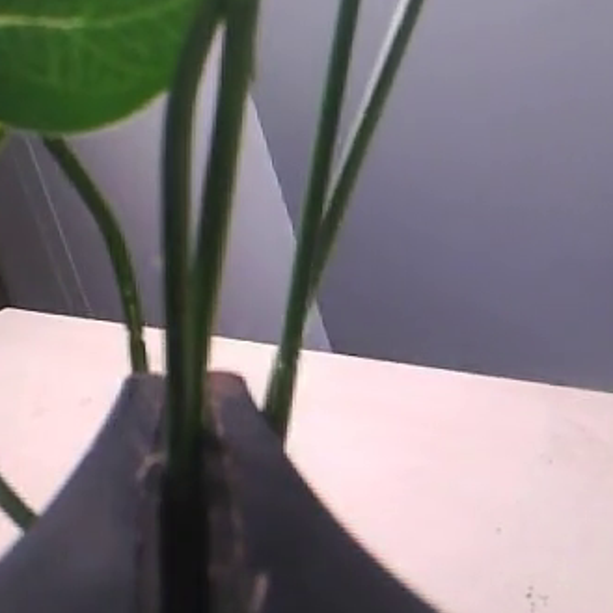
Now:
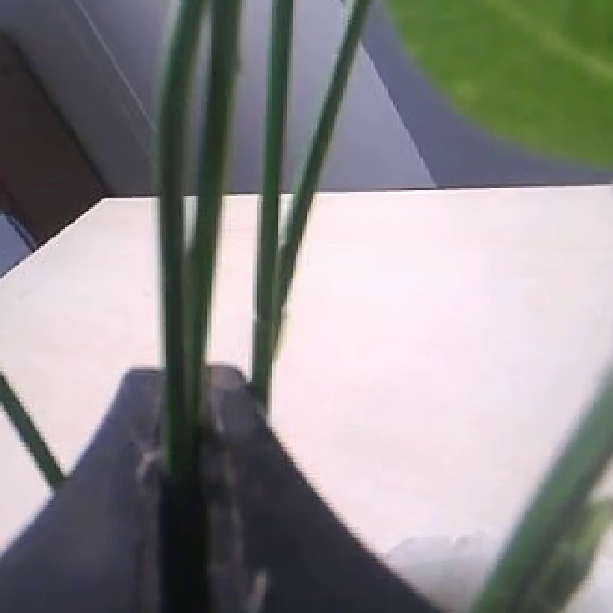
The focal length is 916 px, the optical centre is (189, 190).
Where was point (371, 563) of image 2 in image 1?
on the gripper
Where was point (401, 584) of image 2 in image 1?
on the gripper
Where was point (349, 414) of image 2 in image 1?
out of view
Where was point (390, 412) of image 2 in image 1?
out of view
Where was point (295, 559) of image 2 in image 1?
on the gripper
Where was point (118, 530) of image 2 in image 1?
on the gripper
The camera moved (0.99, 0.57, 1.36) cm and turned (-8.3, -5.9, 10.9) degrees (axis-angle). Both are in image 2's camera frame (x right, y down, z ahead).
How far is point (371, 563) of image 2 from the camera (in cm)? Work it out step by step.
Same point in image 1: it moves with the camera, so can't triangulate
Depth by eye ≈ 7.5 cm
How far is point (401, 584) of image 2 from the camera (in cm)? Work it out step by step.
Same point in image 1: it moves with the camera, so can't triangulate
Depth by eye ≈ 7.3 cm
